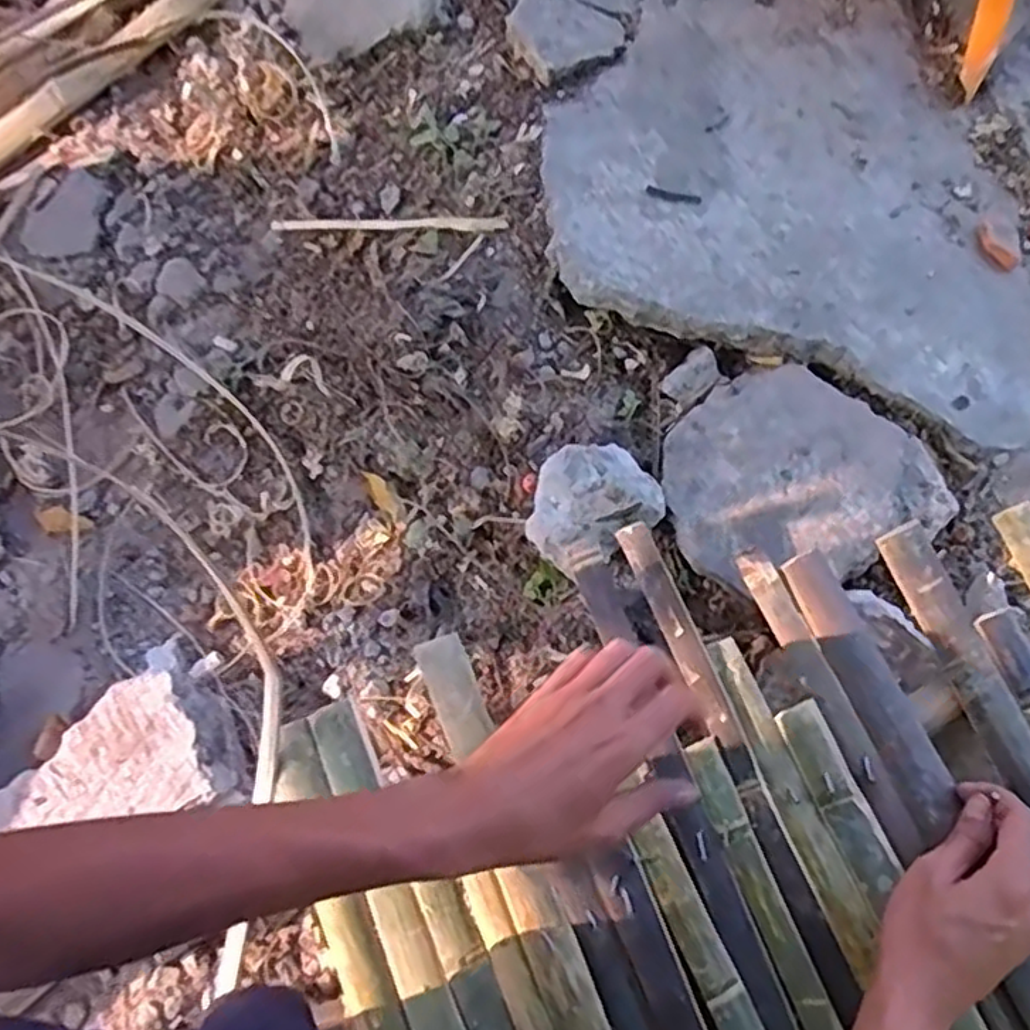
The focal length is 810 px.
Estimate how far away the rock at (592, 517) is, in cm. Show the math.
Edges: (530, 542), (636, 461)
Real span ≈ 10.6 cm
Apparent span = √((636 - 530)² + (542 - 461)²) = 133 px
Distance = focal length × real span / apparent span = 810 × 10.6 / 133 = 64.6 cm
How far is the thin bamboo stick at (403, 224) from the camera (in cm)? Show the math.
Edges: (270, 224), (508, 224)
Real span ≈ 20.9 cm
Apparent span = 508 - 270 = 238 px
Distance = focal length × real span / apparent span = 810 × 20.9 / 238 = 71.1 cm
